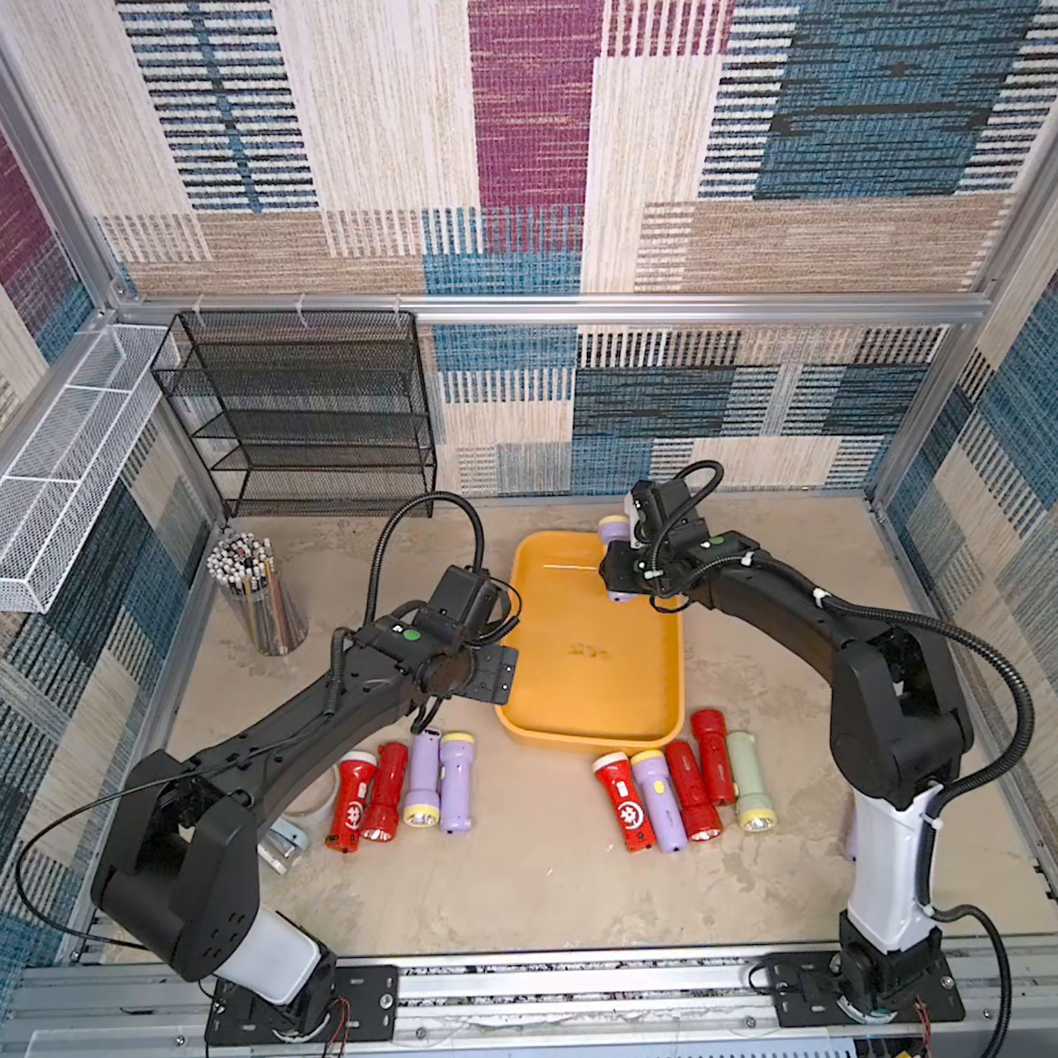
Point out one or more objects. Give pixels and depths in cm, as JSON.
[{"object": "black mesh shelf rack", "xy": [295, 415], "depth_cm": 111.4}, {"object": "aluminium base rail", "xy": [1034, 1035], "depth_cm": 76.7}]
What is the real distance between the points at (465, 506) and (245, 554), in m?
0.35
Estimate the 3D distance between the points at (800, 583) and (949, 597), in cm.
60.7
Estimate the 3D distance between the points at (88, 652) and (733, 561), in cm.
81.2
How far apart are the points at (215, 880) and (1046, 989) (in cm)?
88.3
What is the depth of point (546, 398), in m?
1.11
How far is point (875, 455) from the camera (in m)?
1.20
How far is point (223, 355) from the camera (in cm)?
102.7
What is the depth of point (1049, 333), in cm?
85.9
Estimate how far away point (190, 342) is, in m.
0.96
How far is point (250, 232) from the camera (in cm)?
88.4
